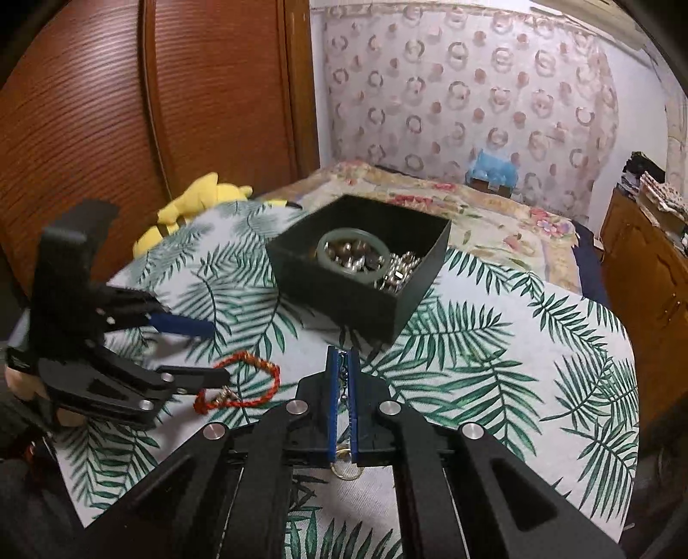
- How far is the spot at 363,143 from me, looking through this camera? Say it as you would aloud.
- one hundred ninety-eight centimetres
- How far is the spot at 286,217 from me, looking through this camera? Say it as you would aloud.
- thirty-nine centimetres
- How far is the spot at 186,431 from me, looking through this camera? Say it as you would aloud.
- fifteen centimetres
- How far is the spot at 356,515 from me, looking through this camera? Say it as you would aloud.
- eleven centimetres
